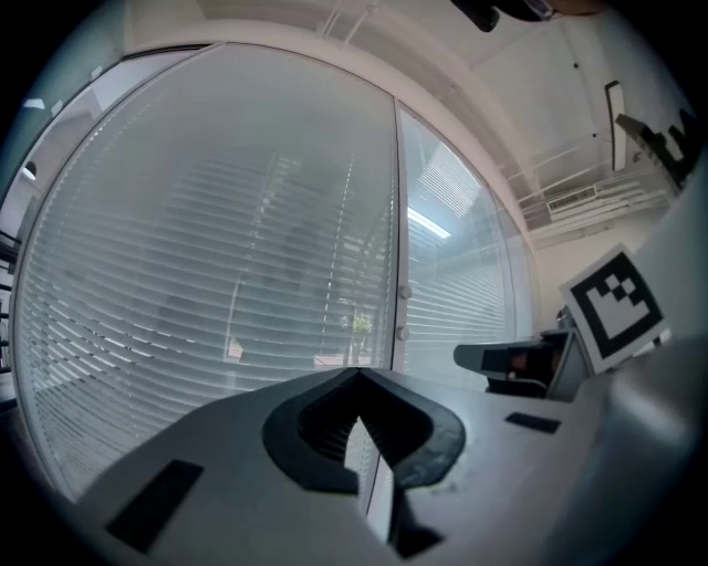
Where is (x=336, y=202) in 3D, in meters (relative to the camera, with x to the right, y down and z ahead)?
(-0.050, -0.210, 0.407)

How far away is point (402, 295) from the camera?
41.3cm

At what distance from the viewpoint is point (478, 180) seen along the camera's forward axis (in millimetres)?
1106

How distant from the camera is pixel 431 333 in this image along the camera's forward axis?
494 millimetres

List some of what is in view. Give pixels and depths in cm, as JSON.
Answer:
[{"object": "knobs", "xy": [407, 293], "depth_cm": 41.6}]

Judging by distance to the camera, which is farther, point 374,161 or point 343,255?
point 374,161

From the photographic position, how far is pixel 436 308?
0.521 m

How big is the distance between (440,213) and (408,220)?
0.234 meters

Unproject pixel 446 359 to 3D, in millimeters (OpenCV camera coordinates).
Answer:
(314, 267, 510)

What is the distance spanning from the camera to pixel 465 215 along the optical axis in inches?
30.22

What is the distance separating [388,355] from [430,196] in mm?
642

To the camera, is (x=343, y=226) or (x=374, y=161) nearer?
(x=343, y=226)

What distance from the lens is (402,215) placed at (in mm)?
479

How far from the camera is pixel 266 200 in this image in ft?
1.059

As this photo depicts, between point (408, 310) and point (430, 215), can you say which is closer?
point (408, 310)

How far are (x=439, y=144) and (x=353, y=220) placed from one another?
1.062 metres

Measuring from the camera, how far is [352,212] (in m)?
0.424

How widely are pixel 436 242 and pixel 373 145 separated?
43.7 cm
